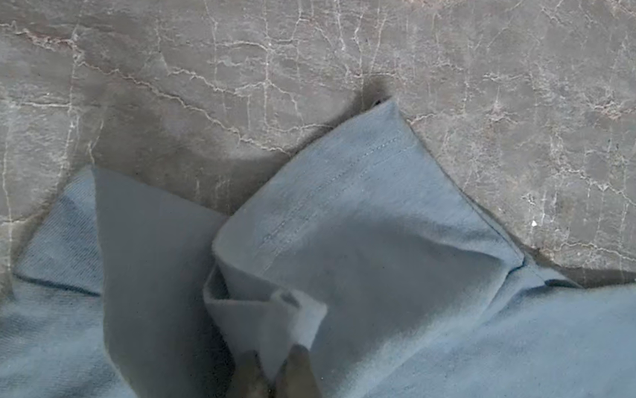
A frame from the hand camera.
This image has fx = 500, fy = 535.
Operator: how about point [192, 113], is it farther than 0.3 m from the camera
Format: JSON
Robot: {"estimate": false}
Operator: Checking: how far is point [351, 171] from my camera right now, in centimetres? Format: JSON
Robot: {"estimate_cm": 22.3}
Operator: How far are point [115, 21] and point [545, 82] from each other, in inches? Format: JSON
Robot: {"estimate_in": 8.6}
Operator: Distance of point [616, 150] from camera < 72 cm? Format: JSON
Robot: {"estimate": true}
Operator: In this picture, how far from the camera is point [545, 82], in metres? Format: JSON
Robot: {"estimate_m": 0.271}
